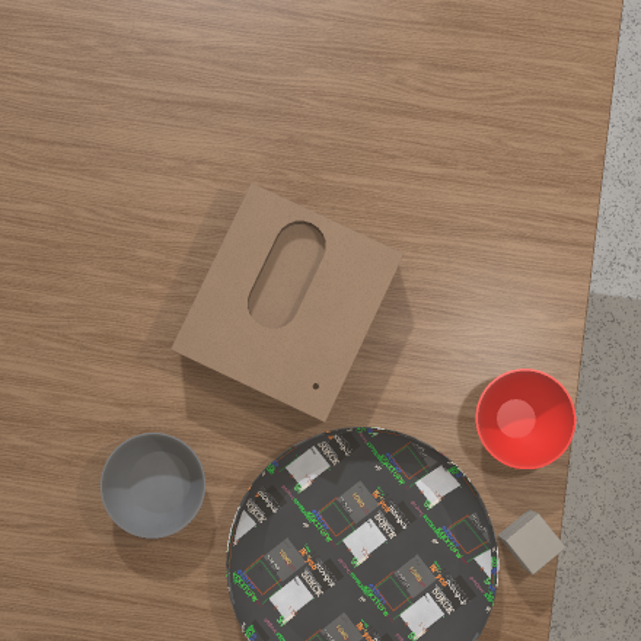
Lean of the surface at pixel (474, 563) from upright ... 54 deg
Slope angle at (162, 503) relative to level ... 0 deg
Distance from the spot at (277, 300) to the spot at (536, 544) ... 35 centimetres
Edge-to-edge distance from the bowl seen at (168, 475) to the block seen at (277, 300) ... 8 centimetres
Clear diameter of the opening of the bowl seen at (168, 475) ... 10 centimetres
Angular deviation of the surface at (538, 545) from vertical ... 90 deg
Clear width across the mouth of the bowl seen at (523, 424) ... 10 centimetres
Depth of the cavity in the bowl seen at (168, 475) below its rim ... 4 centimetres
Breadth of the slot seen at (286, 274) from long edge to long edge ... 5 centimetres
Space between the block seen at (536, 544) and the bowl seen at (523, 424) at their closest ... 4 centimetres
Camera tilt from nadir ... 6 deg
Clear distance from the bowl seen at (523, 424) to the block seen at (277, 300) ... 13 centimetres
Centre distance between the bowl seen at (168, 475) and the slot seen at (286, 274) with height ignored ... 25 centimetres
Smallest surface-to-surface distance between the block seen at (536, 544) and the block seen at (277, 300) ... 21 centimetres
